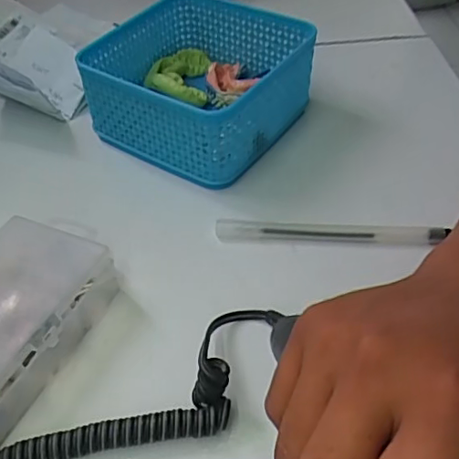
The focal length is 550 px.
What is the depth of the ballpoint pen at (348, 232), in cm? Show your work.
Edges: (215, 229), (446, 237)
Actual size parallel to the image plane: about 14.3 cm
Size in pixels = sqrt((446 - 215)^2 + (237 - 229)^2) = 231 px
Depth = focal length * actual size / size in pixels = 550 * 14.3 / 231 = 34.0 cm
